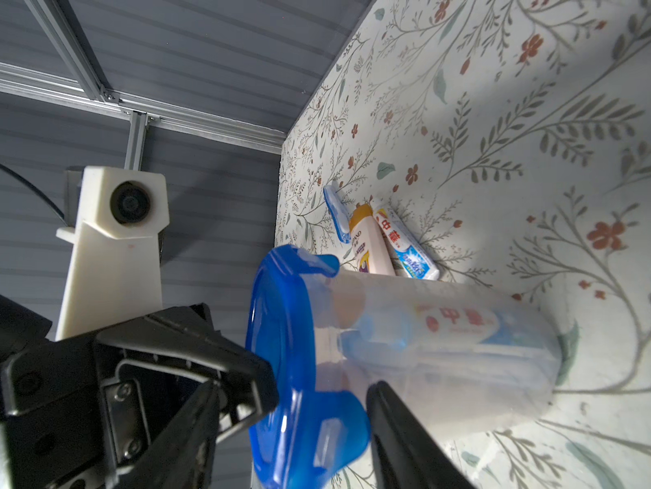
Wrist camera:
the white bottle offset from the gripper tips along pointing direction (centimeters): 17.5
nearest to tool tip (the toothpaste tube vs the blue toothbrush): toothpaste tube
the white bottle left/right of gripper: right
